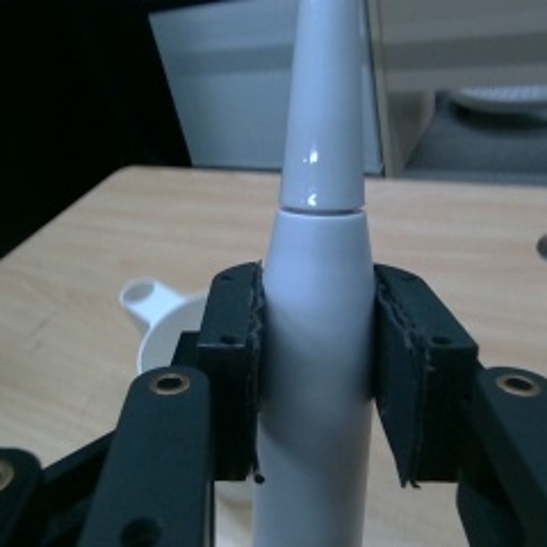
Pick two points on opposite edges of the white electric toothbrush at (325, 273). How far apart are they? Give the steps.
Actual size ≈ 2.0 cm
Endpoints: (264, 271), (371, 275)
Size in the image = √((371 - 264)² + (275 - 271)²) = 107 px
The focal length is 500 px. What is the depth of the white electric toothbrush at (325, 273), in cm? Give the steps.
Depth = focal length · actual size / size in the image = 500 · 2.0 / 107 = 9.3 cm
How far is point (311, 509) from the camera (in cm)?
9.7
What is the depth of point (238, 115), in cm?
160.0
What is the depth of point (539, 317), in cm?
32.7
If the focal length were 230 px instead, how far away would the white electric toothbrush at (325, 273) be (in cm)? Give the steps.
Depth = focal length · actual size / size in the image = 230 · 2.0 / 107 = 4.3 cm
